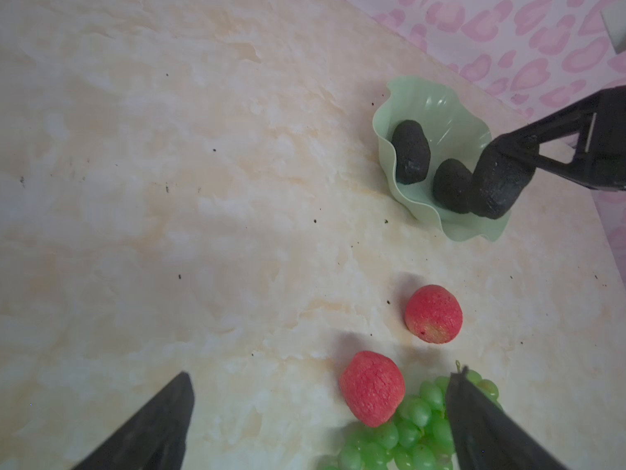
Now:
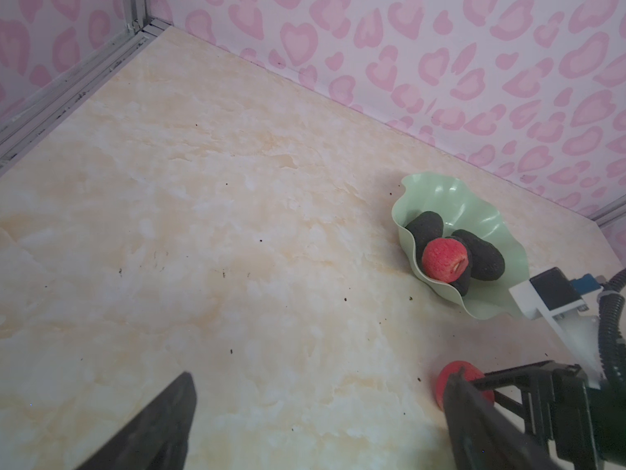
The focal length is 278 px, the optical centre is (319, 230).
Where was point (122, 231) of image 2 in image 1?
[20, 128]
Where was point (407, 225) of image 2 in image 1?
[389, 137]
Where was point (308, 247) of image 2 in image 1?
[273, 160]
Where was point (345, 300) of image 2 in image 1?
[314, 221]
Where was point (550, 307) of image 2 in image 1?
moved
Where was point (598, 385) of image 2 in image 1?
moved
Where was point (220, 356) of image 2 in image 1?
[166, 281]
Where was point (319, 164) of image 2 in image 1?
[288, 60]
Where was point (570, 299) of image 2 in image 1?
moved
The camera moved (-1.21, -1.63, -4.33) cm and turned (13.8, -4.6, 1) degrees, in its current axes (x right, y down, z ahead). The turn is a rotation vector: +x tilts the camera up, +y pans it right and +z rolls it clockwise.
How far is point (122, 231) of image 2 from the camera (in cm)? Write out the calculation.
Match in image 1: (20, 128)
Lens distortion: small, but non-square pixels can throw off triangulation
Estimated depth: about 28.9 cm
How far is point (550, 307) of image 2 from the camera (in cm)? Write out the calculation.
Match in image 1: it moved, so can't triangulate
Estimated depth: about 24.9 cm
